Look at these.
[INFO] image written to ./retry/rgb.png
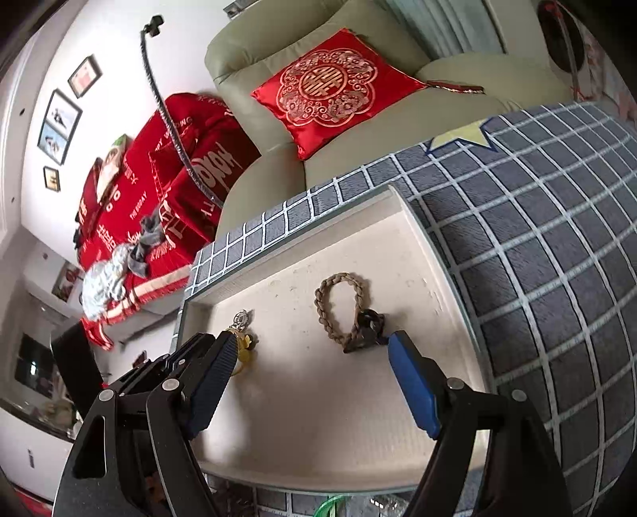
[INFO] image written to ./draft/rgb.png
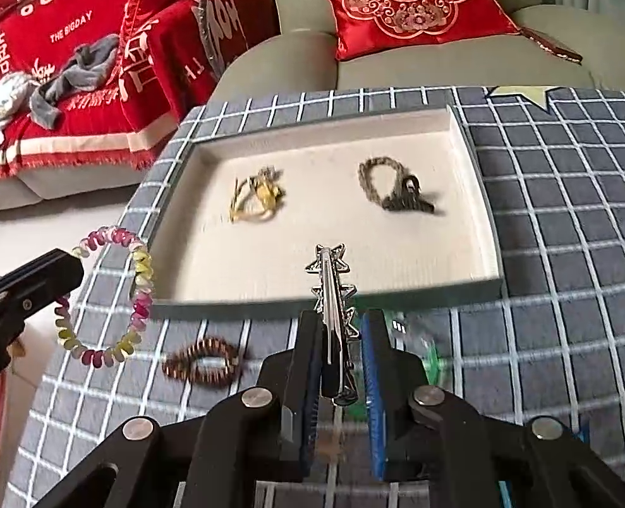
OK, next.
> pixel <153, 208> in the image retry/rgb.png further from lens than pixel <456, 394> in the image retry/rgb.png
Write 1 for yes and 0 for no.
1
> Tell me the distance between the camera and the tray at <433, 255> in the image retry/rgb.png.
14.4 centimeters
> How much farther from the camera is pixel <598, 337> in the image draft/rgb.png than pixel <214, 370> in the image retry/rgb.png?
13.0 centimeters
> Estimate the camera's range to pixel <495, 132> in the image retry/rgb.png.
18.2 centimeters
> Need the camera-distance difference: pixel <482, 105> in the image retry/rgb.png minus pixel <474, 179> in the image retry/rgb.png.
12.6 centimeters
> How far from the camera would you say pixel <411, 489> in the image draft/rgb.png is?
20.0 centimeters
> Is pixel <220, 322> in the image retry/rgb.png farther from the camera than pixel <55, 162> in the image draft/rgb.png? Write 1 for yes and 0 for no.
0
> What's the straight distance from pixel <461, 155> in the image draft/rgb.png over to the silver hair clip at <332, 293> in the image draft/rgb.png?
26.7 centimeters
